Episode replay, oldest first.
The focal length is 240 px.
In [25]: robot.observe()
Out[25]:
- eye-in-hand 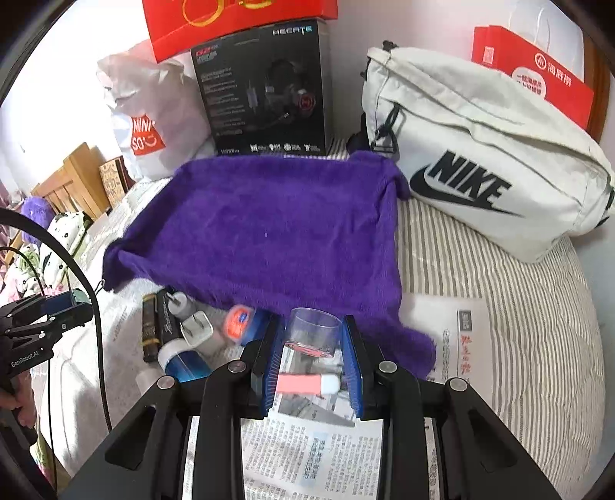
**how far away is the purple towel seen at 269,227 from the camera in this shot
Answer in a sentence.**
That's 26.8 centimetres.

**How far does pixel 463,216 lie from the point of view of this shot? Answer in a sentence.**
It's roughly 23.9 centimetres from the lens.

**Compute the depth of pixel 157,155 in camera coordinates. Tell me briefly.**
Roughly 32.8 centimetres from the viewpoint.

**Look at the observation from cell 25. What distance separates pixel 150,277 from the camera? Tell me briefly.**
About 22.7 centimetres from the camera.

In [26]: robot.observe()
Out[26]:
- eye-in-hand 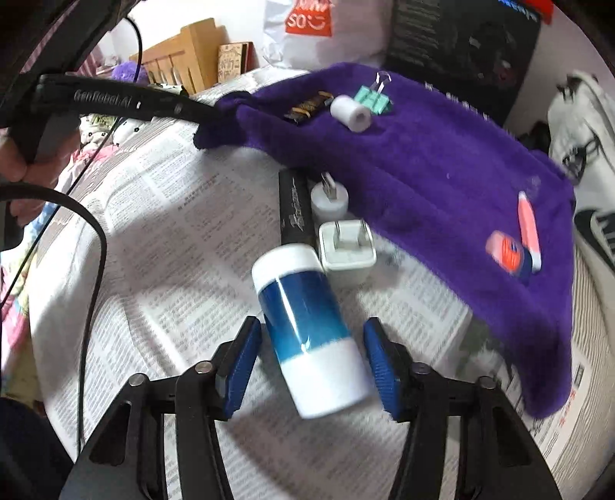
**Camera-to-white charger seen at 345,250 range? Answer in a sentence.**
I'd say 11.5 centimetres.

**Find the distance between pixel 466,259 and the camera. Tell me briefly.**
10.9 centimetres or so.

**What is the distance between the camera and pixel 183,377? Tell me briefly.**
6.7 centimetres from the camera.

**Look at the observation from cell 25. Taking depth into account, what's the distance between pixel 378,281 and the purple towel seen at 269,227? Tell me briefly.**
Estimated: 14.5 centimetres.

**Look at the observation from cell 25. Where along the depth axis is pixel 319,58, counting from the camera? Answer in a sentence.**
That's 23.5 centimetres.

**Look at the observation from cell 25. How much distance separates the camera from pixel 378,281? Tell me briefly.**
Depth: 18.0 centimetres.

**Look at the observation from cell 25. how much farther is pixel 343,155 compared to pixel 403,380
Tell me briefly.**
By about 30.6 centimetres.

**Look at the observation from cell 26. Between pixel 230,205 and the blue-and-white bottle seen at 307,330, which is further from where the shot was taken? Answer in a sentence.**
Pixel 230,205 is further.

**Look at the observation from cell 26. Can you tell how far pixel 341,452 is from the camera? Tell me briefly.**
Around 9.0 centimetres.

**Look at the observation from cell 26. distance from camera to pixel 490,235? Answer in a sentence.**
I'd estimate 14.5 centimetres.

